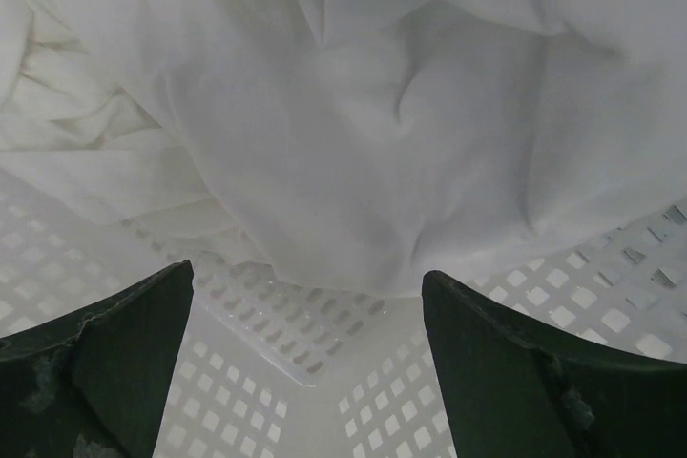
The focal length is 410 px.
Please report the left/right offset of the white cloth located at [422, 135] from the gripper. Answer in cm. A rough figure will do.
Probably 4 centimeters right.
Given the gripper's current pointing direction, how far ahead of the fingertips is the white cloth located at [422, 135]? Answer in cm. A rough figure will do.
It's 3 centimeters.
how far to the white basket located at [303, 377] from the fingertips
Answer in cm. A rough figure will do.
About 8 centimeters from the white basket located at [303, 377].
